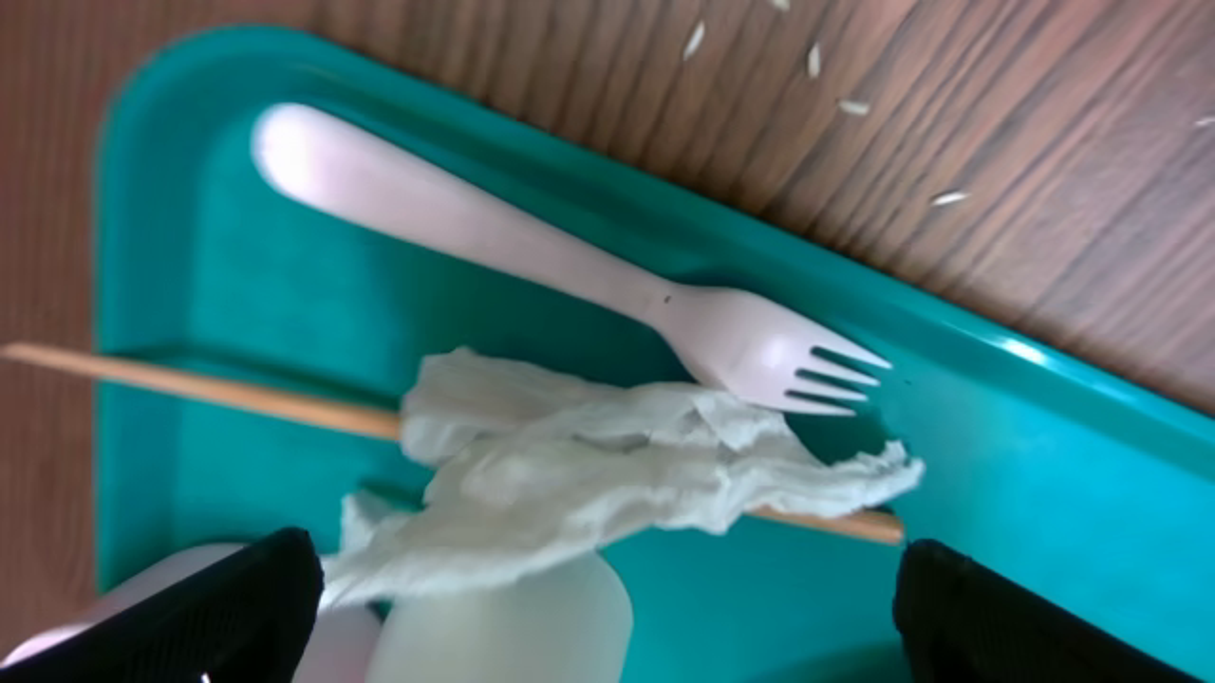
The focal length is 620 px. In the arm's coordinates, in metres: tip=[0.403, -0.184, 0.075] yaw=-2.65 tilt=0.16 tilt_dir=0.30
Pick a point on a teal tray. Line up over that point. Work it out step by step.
Teal tray: pixel (259, 293)
Where the gripper would land: (642, 392)
Offset right in the image ≈ -0.106 m
Offset up in the image ≈ 0.014 m
Image right, in the arm's axes = (cos(yaw), sin(yaw)) = (cos(-2.65), sin(-2.65)) = (-0.882, -0.472)
Image up, in the arm's axes = (-sin(yaw), cos(yaw)) = (0.472, -0.882)
Move = offset right × image right + offset up × image up = -0.106 × (-0.882, -0.472) + 0.014 × (0.472, -0.882) = (0.100, 0.038) m
New position = tip + move = (0.403, -0.184) + (0.100, 0.038) = (0.503, -0.146) m
Distance to move = √(0.100² + 0.038²) = 0.107 m
Lined up before moving (within 0.02 m)? 0.107 ≥ 0.02, so no
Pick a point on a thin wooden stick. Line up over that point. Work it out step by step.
Thin wooden stick: pixel (870, 524)
Where the gripper would land: (642, 392)
Offset right in the image ≈ 0.063 m
Offset up in the image ≈ -0.044 m
Image right, in the arm's axes = (cos(yaw), sin(yaw)) = (cos(-2.65), sin(-2.65)) = (-0.882, -0.472)
Image up, in the arm's axes = (-sin(yaw), cos(yaw)) = (0.472, -0.882)
Move = offset right × image right + offset up × image up = 0.063 × (-0.882, -0.472) + (-0.044) × (0.472, -0.882) = (-0.076, 0.009) m
New position = tip + move = (0.403, -0.184) + (-0.076, 0.009) = (0.327, -0.175) m
Distance to move = √((-0.076)² + 0.009²) = 0.077 m
Lined up before moving (within 0.02 m)? 0.077 ≥ 0.02, so no
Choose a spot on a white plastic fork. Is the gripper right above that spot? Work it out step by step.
White plastic fork: pixel (741, 340)
Where the gripper would land: (642, 392)
Offset right in the image ≈ 0.022 m
Offset up in the image ≈ 0.013 m
Image right, in the arm's axes = (cos(yaw), sin(yaw)) = (cos(-2.65), sin(-2.65)) = (-0.882, -0.472)
Image up, in the arm's axes = (-sin(yaw), cos(yaw)) = (0.472, -0.882)
Move = offset right × image right + offset up × image up = 0.022 × (-0.882, -0.472) + 0.013 × (0.472, -0.882) = (-0.013, -0.022) m
New position = tip + move = (0.403, -0.184) + (-0.013, -0.022) = (0.390, -0.206) m
Distance to move = √((-0.013)² + (-0.022)²) = 0.026 m
Lined up (within 0.02 m)? 0.026 ≥ 0.02, so no
